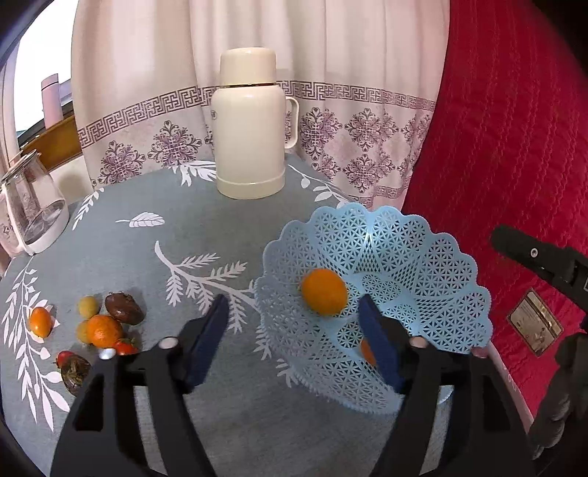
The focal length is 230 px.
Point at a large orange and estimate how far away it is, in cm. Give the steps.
Location: (324, 291)
Edge pixels: (308, 272), (340, 312)
Size in pixels = √((340 − 308)² + (312 − 272)²) = 51 px
Physical size ≈ 4.6 cm
Depth = focal length × physical size ÷ size in pixels = 230 × 4.6 ÷ 51 = 20.7 cm
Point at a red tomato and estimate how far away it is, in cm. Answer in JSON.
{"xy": [125, 346], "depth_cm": 14.2}
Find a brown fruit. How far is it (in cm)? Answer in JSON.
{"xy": [123, 308], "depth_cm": 16.4}
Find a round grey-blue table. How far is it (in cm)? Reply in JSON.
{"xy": [147, 257], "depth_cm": 24.9}
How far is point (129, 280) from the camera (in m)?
0.220
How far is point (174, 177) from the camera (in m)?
0.415
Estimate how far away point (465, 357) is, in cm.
6.0
